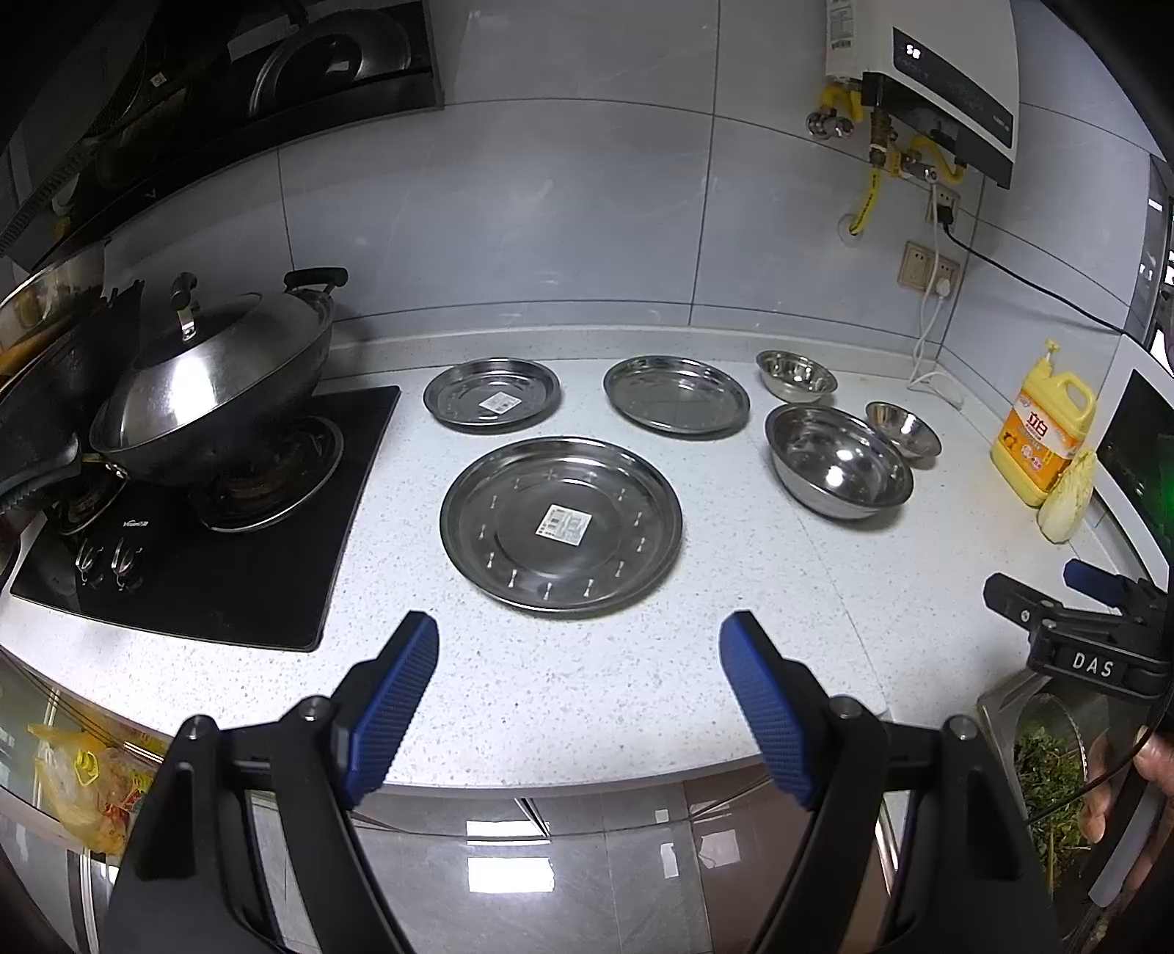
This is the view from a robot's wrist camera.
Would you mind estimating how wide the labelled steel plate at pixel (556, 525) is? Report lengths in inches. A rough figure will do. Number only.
8
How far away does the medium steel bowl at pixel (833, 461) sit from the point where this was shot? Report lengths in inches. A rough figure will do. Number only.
18
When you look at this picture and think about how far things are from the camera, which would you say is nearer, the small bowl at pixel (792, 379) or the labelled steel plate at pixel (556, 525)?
labelled steel plate
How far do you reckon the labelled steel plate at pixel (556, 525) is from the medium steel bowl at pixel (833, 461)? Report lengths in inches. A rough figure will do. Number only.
13
